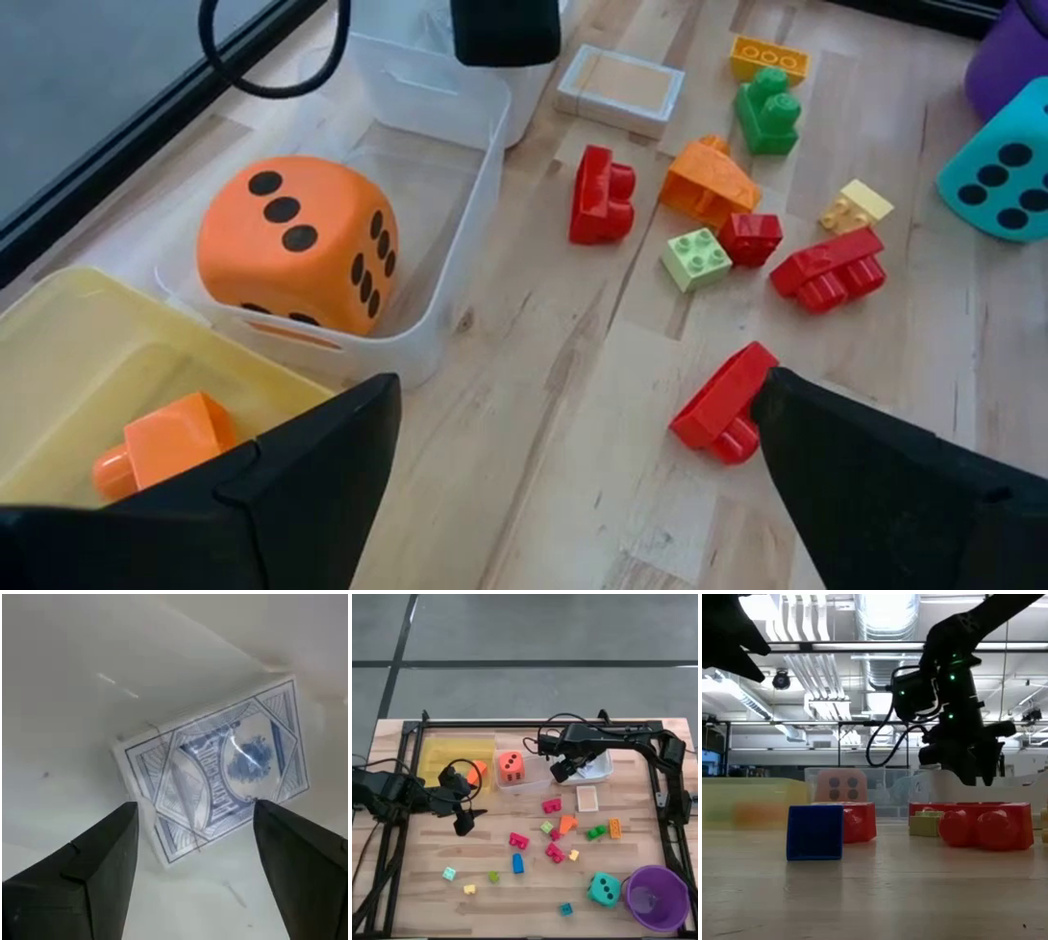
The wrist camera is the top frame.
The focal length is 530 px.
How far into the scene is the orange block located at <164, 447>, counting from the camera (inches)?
10.1in.

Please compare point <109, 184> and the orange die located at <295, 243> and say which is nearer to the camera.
The orange die located at <295, 243>.

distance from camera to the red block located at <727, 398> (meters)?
0.282m.

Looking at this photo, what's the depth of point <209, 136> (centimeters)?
40.5cm.

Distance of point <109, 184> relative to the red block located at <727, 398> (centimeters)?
43.4cm.

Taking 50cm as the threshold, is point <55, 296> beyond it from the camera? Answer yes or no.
No.

